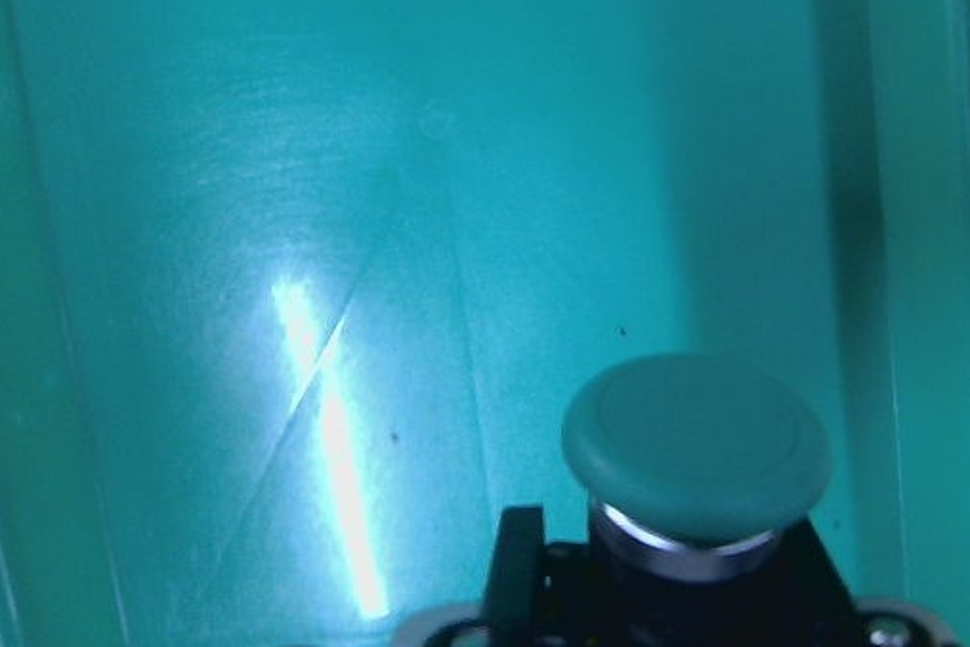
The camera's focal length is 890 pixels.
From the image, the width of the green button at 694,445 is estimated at 4.0cm.
